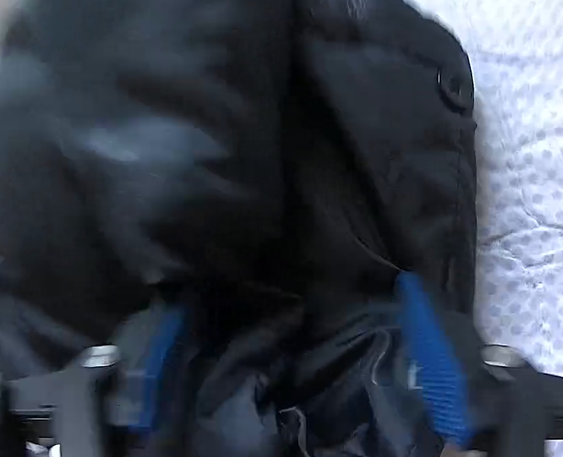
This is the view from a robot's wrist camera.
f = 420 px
Along the optical axis, point (x=26, y=307) is offset behind point (x=172, y=167) by 3 centimetres.
Measured from the camera, the jacket seen at (x=181, y=85) is 10 centimetres away.
A straight line from point (x=336, y=168) to the jacket seen at (x=181, y=85) would be 6 centimetres long.
Measured from the camera, point (x=35, y=136) is 11 centimetres away.
